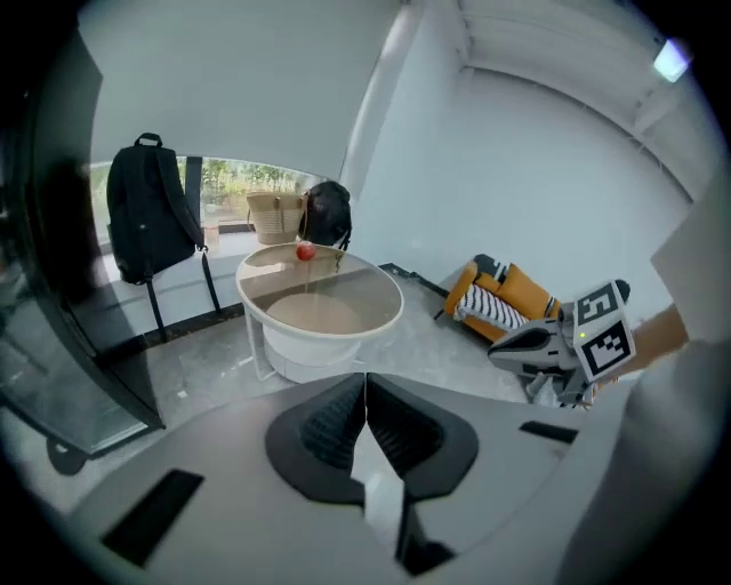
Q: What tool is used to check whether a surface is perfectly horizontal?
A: A spirit level
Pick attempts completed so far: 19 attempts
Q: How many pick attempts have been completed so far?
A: 19 pick attempts have been completed so far.
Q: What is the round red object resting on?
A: The round red object is resting on the round table.
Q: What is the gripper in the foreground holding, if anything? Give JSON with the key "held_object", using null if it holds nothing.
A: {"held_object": null}
Q: Report the point-to-point distance between the point at <508, 288> and the striped cushion near <490, 306>. Give it in inches. Number only.
A: 15.4
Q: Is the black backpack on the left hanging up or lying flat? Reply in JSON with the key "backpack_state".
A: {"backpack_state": "hanging up"}
